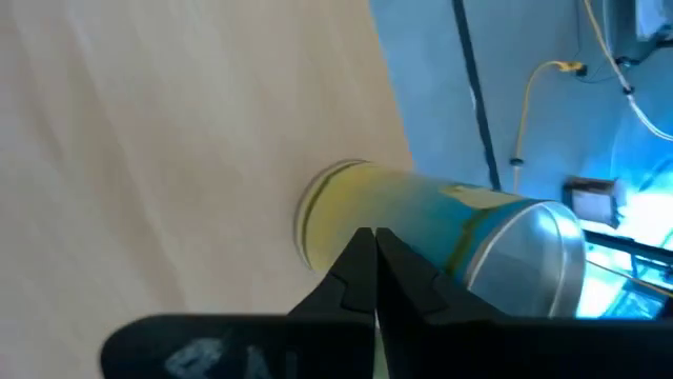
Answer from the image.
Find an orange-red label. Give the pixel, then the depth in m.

I don't see the orange-red label anywhere in the frame.

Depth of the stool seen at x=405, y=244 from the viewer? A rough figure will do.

I don't see a stool.

what depth is the yellow-labelled can seen at x=442, y=232 at
A rough figure will do.

~0.11 m

